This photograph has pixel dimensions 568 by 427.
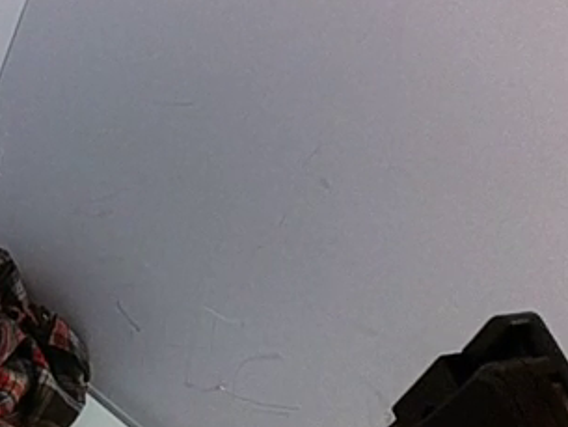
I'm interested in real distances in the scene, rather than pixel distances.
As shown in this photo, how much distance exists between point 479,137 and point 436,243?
0.110 meters

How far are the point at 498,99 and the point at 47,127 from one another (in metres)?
0.513

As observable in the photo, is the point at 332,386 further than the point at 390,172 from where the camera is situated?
Yes

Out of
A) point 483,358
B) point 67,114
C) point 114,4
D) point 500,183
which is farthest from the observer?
point 67,114

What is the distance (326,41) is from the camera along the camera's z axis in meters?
0.601

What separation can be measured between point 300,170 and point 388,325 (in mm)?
182

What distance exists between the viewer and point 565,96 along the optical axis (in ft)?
1.769

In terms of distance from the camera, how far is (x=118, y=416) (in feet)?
2.432

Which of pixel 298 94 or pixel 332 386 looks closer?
pixel 298 94

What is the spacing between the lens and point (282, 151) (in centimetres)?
64.3

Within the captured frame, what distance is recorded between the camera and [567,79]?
0.536 metres

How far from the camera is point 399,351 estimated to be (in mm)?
647

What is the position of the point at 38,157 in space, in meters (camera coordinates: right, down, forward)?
(-0.302, -0.070, 0.740)

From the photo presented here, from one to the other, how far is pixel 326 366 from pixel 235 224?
0.600 ft

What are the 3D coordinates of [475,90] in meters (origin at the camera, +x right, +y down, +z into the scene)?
(0.180, -0.111, 0.566)

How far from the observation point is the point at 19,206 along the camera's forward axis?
764 mm

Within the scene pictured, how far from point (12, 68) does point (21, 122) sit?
70 mm

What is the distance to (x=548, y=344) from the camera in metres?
0.151

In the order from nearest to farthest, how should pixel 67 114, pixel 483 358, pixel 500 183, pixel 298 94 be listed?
pixel 483 358
pixel 500 183
pixel 298 94
pixel 67 114

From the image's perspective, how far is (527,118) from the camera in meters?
0.556

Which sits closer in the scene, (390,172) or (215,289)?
(390,172)

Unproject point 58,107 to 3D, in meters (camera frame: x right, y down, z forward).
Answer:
(-0.267, -0.128, 0.716)

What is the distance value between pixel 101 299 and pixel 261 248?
226 mm
